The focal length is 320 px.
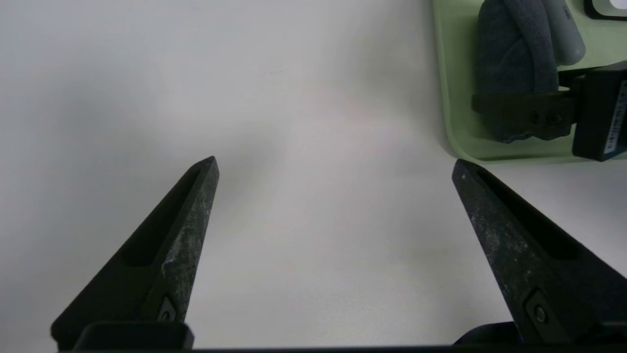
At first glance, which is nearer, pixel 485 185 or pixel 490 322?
pixel 485 185

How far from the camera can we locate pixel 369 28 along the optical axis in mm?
292

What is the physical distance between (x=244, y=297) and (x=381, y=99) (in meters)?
0.21

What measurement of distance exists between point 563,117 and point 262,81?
221 millimetres

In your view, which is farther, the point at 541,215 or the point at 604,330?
the point at 541,215

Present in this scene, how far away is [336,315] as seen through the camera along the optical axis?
0.27 meters

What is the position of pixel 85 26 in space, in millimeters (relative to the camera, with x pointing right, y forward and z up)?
(-198, 272, 133)

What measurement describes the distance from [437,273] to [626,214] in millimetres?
192

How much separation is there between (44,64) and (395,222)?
1.085 feet

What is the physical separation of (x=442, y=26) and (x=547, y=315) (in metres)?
0.29

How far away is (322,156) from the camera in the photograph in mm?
277

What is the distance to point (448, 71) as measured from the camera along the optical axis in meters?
0.29

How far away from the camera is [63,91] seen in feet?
0.87

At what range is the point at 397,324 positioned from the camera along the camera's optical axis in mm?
269

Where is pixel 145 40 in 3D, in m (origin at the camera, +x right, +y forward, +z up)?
(-0.147, 0.275, 0.121)

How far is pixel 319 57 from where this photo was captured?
0.28 m

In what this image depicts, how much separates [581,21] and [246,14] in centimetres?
32.4

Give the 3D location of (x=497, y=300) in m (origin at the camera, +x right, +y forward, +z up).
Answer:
(0.164, 0.278, -0.108)

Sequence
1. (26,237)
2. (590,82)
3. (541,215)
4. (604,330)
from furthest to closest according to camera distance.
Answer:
(26,237), (590,82), (541,215), (604,330)

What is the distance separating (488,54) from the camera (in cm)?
26.7

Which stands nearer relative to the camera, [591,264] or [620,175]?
[591,264]

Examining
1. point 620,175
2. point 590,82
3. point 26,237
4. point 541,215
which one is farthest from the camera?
point 620,175

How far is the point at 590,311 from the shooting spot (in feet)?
0.21
